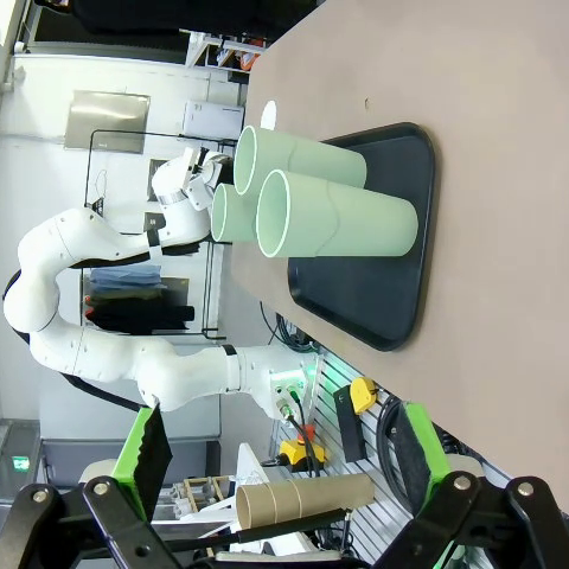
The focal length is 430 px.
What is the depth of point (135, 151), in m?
3.954
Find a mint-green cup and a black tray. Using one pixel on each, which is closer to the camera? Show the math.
Mint-green cup: pixel (311, 216), depth ≈ 38.6 cm
Black tray: pixel (366, 295), depth ≈ 53.7 cm
Compare the depths: 38.6 < 53.7
Answer: mint-green cup
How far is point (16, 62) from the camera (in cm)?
333.9
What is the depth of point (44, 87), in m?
3.521
